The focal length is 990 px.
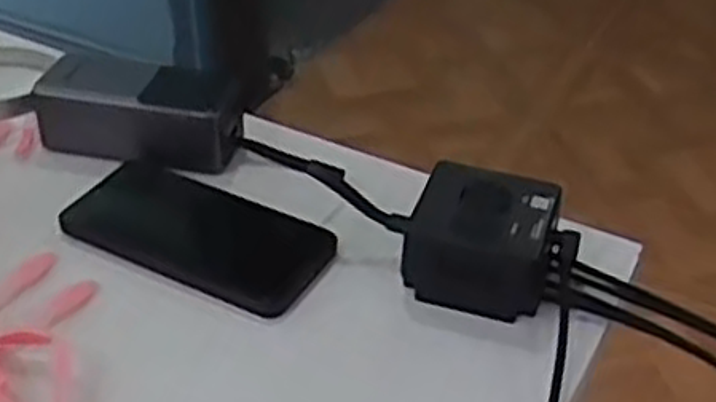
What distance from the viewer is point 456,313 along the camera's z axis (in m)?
0.563

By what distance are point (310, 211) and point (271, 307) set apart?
0.073 metres

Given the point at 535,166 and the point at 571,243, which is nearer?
the point at 571,243

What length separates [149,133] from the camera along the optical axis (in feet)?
2.157

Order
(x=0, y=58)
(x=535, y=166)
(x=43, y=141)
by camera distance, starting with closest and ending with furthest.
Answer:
(x=43, y=141)
(x=0, y=58)
(x=535, y=166)

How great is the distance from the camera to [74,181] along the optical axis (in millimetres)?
659

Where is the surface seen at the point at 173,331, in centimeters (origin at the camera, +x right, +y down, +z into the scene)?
(-10.0, 7.0, 54.5)

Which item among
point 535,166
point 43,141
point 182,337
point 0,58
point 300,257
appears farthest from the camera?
point 535,166

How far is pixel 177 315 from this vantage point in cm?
55.6

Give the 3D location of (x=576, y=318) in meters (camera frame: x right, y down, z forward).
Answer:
(0.126, 0.067, 0.567)

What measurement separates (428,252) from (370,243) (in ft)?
0.196

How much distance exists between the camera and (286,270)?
0.587 m

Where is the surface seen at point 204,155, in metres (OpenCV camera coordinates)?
(-0.101, -0.030, 0.657)

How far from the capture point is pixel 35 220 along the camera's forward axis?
24.66 inches

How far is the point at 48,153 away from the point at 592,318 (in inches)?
14.68

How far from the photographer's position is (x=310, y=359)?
54.0 cm

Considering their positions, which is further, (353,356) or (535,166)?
(535,166)

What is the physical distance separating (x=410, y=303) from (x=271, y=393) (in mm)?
98

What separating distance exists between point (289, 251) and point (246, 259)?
0.026 meters

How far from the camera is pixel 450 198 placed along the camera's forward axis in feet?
1.868

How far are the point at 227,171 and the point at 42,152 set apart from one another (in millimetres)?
127

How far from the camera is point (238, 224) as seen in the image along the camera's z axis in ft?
2.029

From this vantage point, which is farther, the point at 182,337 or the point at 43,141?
the point at 43,141
